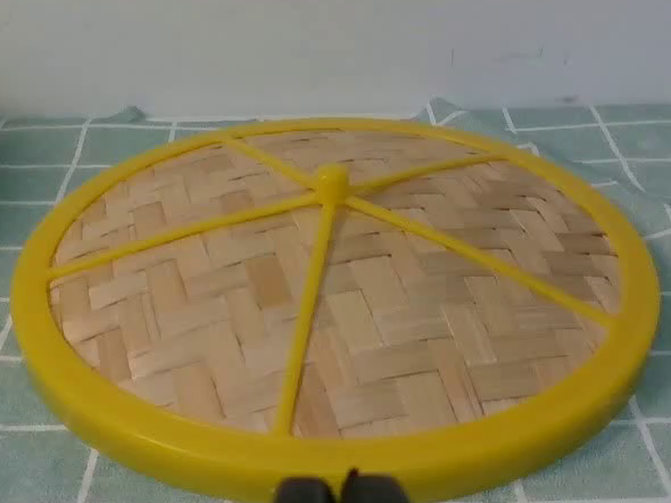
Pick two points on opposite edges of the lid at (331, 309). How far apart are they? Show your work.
Physical size ≈ 22.4 cm
Endpoints: (15, 319), (657, 300)
Size in pixels = √((657 − 15)² + (319 − 300)²) = 642 px
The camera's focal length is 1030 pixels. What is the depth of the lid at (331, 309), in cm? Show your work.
Depth = focal length × physical size / size in pixels = 1030 × 22.4 / 642 = 35.9 cm
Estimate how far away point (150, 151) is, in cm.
46.8
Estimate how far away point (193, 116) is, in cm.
55.1
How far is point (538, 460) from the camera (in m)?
0.309
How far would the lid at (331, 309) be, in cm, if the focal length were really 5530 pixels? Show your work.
Depth = focal length × physical size / size in pixels = 5530 × 22.4 / 642 = 192.9 cm
